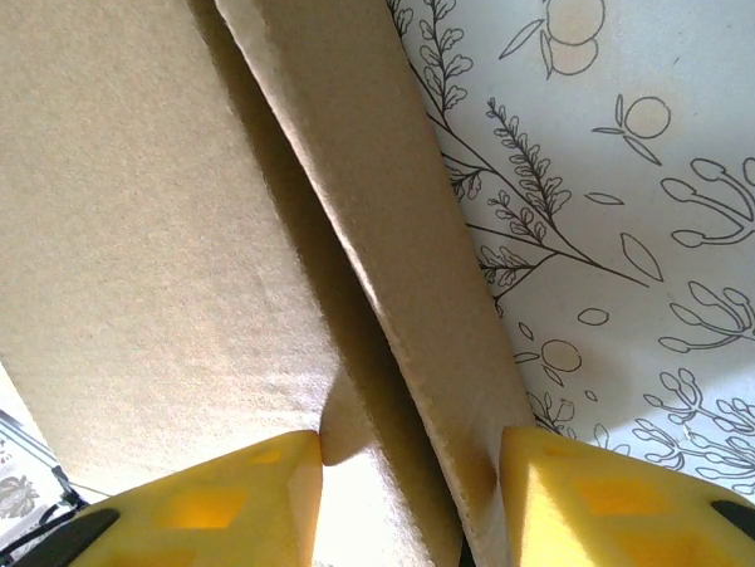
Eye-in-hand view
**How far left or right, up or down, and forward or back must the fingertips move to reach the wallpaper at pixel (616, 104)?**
1.3 inches right, 2.4 inches up and 0.6 inches forward in the gripper frame.

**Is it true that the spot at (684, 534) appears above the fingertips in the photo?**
No.

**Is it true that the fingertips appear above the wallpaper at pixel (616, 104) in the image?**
No.

